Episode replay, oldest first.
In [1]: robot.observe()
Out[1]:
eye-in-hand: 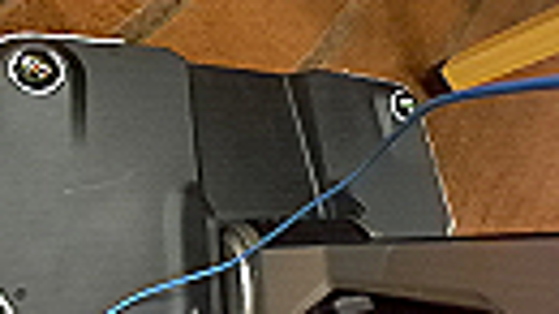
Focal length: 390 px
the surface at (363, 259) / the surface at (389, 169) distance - 38 centimetres.
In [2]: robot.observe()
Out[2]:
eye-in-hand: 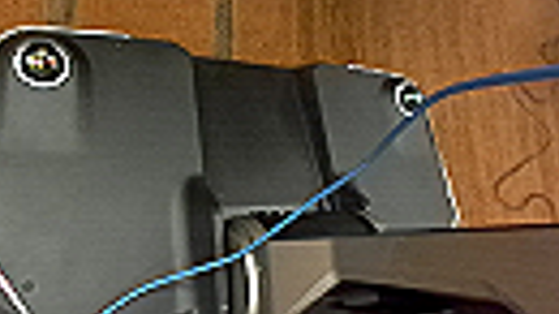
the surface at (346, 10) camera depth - 106 centimetres.
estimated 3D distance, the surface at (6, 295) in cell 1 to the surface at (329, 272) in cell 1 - 29 centimetres.
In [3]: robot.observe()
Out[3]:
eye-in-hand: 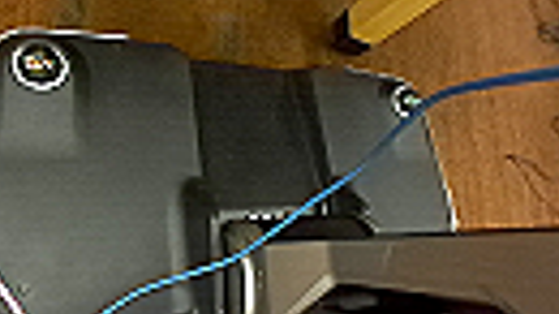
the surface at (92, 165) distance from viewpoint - 41 centimetres.
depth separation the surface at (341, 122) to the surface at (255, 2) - 32 centimetres.
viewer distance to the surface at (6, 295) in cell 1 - 34 centimetres.
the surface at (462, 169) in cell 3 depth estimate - 117 centimetres.
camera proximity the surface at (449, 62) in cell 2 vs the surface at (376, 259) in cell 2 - The surface at (376, 259) in cell 2.
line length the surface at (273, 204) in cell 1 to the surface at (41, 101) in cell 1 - 31 centimetres.
